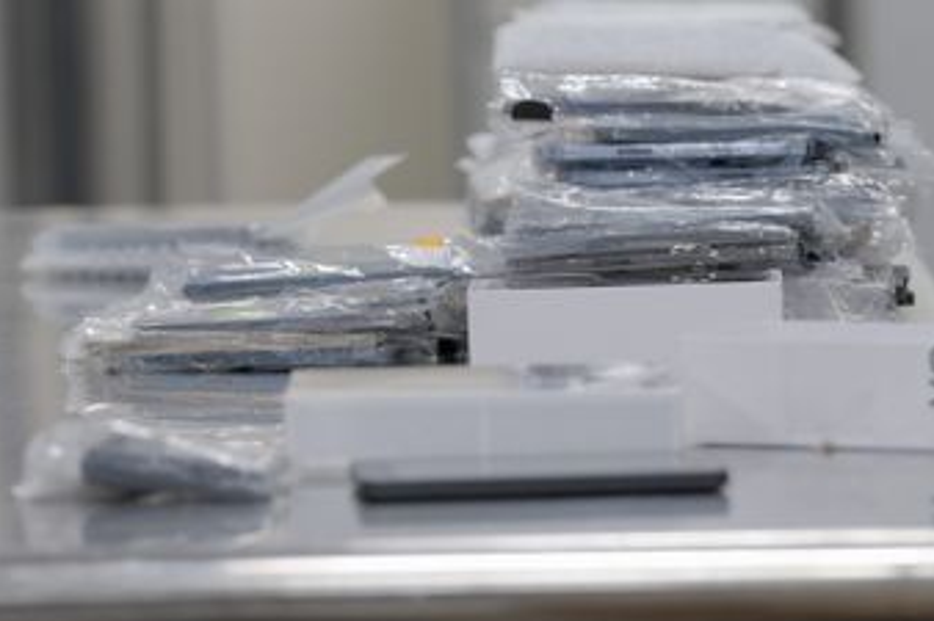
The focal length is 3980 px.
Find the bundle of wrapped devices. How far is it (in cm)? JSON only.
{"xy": [283, 316], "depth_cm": 192.9}
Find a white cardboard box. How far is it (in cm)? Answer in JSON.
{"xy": [479, 412], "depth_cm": 162.4}
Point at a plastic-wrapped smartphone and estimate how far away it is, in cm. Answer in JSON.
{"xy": [534, 478], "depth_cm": 158.1}
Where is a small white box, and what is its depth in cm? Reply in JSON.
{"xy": [880, 385], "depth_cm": 167.4}
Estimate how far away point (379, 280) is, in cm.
195.4
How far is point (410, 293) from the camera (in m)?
1.94
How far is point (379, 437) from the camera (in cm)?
164.2
